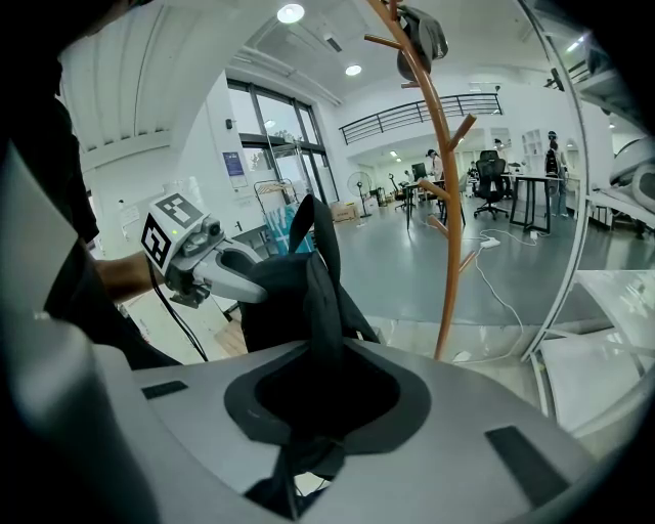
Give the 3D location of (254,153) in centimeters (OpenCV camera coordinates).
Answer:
(-171.6, -244.3, 279.9)

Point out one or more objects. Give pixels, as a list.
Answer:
- bag (298, 298)

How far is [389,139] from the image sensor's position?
4275 millimetres

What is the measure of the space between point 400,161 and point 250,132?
4.678m

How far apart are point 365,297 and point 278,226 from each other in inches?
61.33

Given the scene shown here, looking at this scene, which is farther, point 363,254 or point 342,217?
point 342,217

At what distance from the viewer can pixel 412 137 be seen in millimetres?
3861

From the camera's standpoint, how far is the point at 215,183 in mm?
1901

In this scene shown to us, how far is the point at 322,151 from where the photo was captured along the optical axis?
15.267 ft

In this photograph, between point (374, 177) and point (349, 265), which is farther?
point (374, 177)

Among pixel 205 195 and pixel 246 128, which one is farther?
pixel 246 128

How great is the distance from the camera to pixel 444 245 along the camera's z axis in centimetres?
168.9

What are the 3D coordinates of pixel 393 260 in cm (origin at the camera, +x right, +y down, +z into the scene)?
(74.5, -2.4, 177.1)

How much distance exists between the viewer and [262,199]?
2.779 m

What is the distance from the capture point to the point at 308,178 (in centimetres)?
406.8

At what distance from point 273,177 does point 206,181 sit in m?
1.694

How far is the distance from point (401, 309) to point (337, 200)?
16.835 ft

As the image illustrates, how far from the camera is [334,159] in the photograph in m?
4.755
